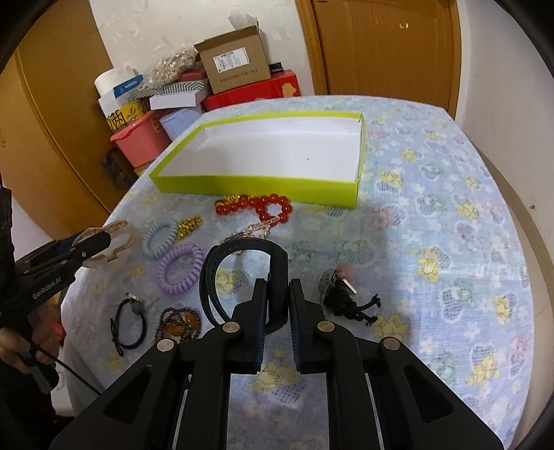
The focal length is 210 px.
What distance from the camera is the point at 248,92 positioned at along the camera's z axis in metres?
0.727

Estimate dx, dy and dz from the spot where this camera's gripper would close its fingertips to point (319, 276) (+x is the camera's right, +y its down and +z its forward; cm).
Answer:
(3.3, -0.3, 2.9)

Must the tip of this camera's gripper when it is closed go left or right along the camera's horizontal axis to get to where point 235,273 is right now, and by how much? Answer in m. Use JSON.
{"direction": "left", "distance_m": 0.035}

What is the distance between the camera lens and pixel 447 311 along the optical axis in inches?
4.43

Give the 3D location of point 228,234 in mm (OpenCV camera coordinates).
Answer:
(-46, 2, 205)

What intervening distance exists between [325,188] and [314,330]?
0.448 ft

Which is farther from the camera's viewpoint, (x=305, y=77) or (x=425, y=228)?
(x=305, y=77)

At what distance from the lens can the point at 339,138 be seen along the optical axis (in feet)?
0.869

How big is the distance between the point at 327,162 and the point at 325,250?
0.392ft

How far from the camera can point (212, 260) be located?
0.130m

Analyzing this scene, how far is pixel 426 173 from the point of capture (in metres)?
0.196

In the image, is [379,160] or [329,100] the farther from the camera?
[329,100]

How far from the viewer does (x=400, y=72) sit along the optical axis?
2.293ft

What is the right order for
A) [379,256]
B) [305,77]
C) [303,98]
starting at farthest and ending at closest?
[305,77]
[303,98]
[379,256]

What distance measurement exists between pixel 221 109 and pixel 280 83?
403 mm

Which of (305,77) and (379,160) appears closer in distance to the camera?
(379,160)

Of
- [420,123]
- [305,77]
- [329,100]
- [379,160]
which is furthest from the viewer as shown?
[305,77]

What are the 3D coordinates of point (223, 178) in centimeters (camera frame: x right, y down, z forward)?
(-5.6, -5.9, 22.0)

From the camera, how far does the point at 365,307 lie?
0.127m

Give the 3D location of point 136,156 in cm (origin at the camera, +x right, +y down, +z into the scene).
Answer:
(-63.1, -34.6, 77.1)

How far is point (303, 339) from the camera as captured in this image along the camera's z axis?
0.233 feet

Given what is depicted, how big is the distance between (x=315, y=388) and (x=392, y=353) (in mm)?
80

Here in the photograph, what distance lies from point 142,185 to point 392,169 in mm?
395

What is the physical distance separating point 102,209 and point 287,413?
96.9 cm

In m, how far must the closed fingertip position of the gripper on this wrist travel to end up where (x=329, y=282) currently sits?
0.038

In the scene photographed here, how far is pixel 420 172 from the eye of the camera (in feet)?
0.653

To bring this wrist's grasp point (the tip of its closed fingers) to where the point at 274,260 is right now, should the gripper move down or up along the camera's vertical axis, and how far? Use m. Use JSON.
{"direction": "up", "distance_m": 0.020}
